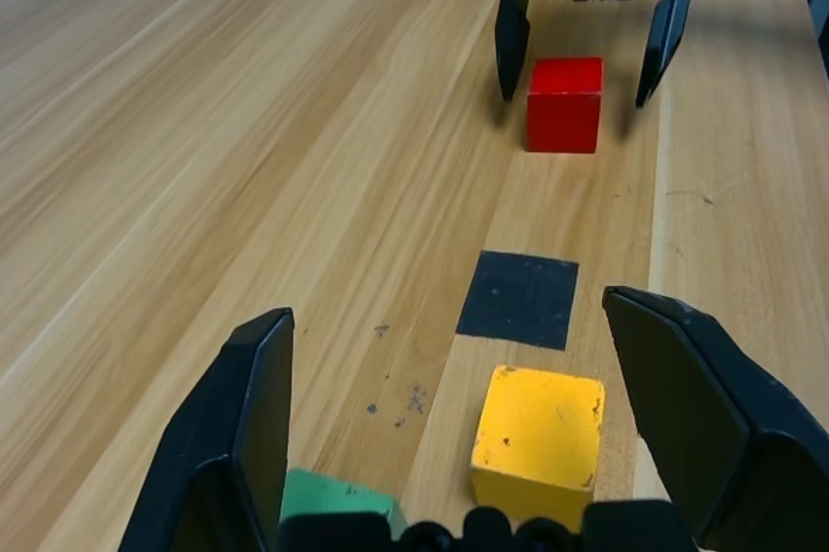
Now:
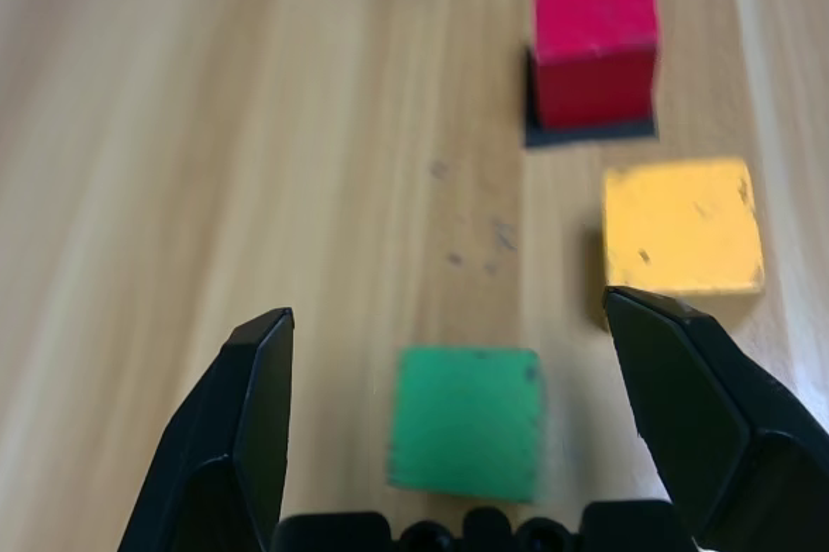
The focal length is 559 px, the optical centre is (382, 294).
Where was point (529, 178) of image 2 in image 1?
[454, 356]
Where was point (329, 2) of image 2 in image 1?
[342, 175]
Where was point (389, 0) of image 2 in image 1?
[389, 187]
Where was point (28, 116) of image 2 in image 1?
[72, 195]
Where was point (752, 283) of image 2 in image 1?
[583, 488]
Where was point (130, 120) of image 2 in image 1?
[151, 221]
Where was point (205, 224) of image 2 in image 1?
[177, 322]
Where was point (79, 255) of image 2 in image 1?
[62, 319]
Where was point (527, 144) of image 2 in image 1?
[460, 328]
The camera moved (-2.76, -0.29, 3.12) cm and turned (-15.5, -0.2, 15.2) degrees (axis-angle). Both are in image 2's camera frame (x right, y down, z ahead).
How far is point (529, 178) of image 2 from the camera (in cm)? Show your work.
In image 1: (454, 356)
Lens distortion: small
With the camera's turn undone = (454, 356) rotated by (15.5, 0.2, -15.2) degrees = (450, 184)
Disparity in x = 450 − 529 = -79 px
Pixels from centre = 450 − 382 = 68 px
Depth = (focal length × move right − pixels from centre × move ahead) / disparity = (559 × (-2.76) − 68 × 3.12) / (-79) = (-1542.84 − 212.16) / (-79) = -1755 / (-79) = 22.2 cm
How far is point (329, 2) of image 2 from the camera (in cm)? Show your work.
In image 1: (342, 175)
Lens distortion: small
With the camera's turn undone = (342, 175) rotated by (15.5, 0.2, -15.2) degrees = (286, 22)
Disparity in x = 286 − 329 = -43 px
Pixels from centre = 286 − 382 = -96 px
Depth = (focal length × move right − pixels from centre × move ahead) / disparity = (559 × (-2.76) − (-96) × 3.12) / (-43) = (-1542.84 − (-299.52)) / (-43) = -1243.32 / (-43) = 28.9 cm
